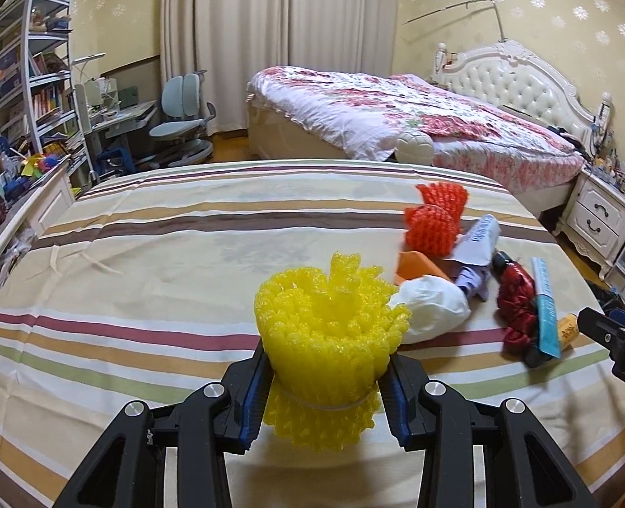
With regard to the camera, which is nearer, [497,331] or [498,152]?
[497,331]

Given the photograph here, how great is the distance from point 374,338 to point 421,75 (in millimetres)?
3452

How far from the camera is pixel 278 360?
0.088 metres

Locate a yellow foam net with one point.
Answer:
(326, 326)

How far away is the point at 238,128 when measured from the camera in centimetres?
254.3

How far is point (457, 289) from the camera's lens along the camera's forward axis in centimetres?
14.6

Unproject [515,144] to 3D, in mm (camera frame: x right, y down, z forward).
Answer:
(762, -429, 781)

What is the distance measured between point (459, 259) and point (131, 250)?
30.6 cm

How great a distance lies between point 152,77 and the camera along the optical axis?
1896 millimetres

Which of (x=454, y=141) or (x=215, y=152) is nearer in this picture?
(x=454, y=141)

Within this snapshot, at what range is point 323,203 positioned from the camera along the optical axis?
0.995 feet

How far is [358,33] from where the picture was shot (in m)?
2.261

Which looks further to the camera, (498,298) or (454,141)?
(454,141)

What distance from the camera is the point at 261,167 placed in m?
0.385

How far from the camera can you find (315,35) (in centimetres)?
215.7

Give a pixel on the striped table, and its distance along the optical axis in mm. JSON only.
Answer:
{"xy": [138, 290], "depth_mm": 199}

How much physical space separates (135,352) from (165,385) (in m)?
0.038

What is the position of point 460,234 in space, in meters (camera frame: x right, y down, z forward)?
(0.153, -0.021, 0.257)

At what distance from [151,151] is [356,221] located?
2.667 m
